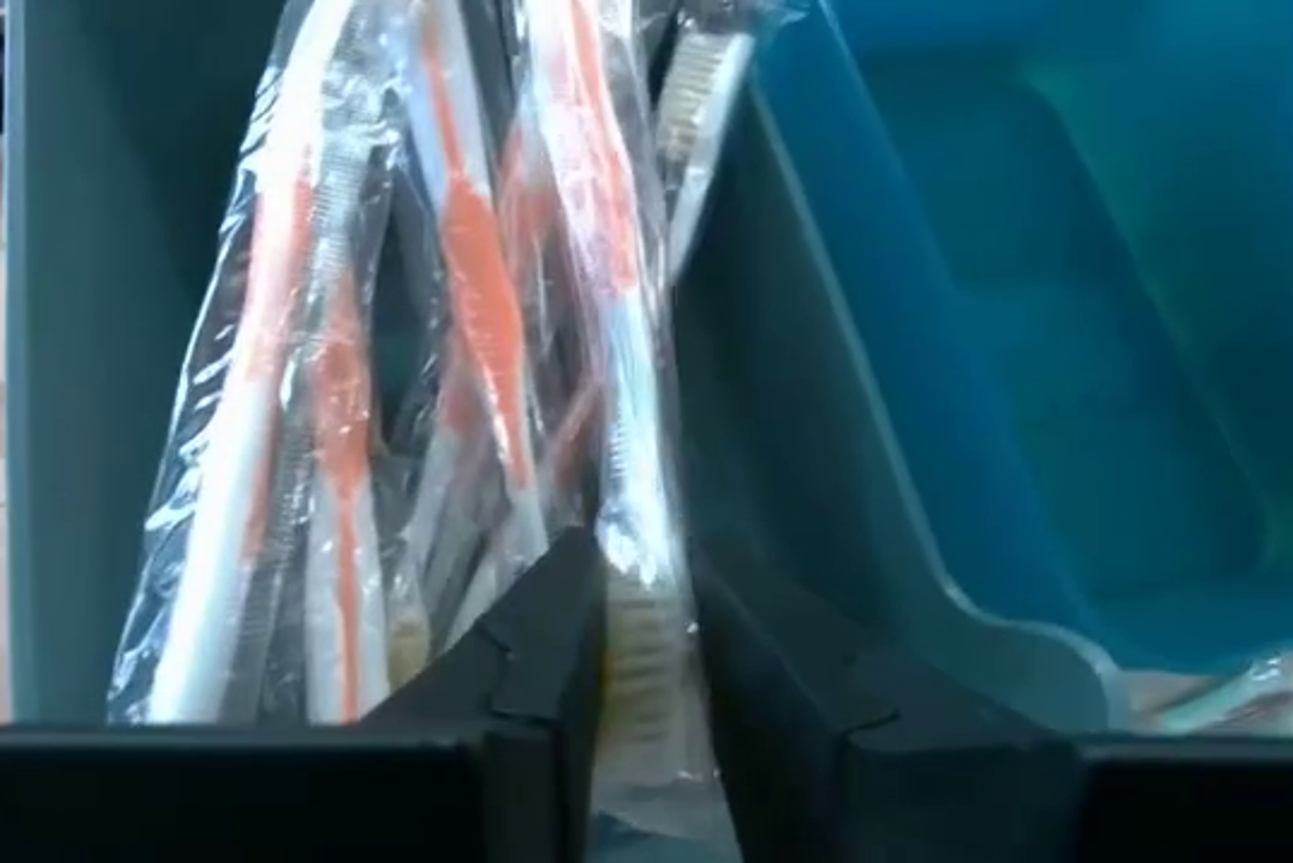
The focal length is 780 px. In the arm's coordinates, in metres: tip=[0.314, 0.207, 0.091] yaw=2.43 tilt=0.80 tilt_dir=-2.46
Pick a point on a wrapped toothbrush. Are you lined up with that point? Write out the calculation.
Wrapped toothbrush: at (630, 628)
Spot straight below the gripper: (636, 572)
Gap right in the image ≈ -0.006 m
Gap up in the image ≈ -0.010 m
Image right, in the arm's axes = (cos(yaw), sin(yaw)) = (cos(2.43), sin(2.43)) = (-0.757, 0.653)
Image up, in the arm's axes = (-sin(yaw), cos(yaw)) = (-0.653, -0.757)
Move = gap right × image right + gap up × image up = -0.006 × (-0.757, 0.653) + (-0.010) × (-0.653, -0.757) = (0.011, 0.004) m
Goal = tip + move = (0.314, 0.207) + (0.011, 0.004) = (0.325, 0.211) m
Distance to move = √(0.011² + 0.004²) = 0.012 m
Lined up (within 0.02 m)? 0.012 < 0.02, so yes
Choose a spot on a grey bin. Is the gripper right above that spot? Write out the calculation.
Grey bin: at (82, 359)
Spot straight below the gripper: (636, 572)
Gap right in the image ≈ -0.086 m
Gap up in the image ≈ 0.034 m
Image right, in the arm's axes = (cos(yaw), sin(yaw)) = (cos(2.43), sin(2.43)) = (-0.757, 0.653)
Image up, in the arm's axes = (-sin(yaw), cos(yaw)) = (-0.653, -0.757)
Move = gap right × image right + gap up × image up = -0.086 × (-0.757, 0.653) + 0.034 × (-0.653, -0.757) = (0.043, -0.082) m
Goal = tip + move = (0.314, 0.207) + (0.043, -0.082) = (0.357, 0.125) m
Distance to move = √(0.043² + (-0.082)²) = 0.093 m
Lined up (within 0.02 m)? 0.093 ≥ 0.02, so no
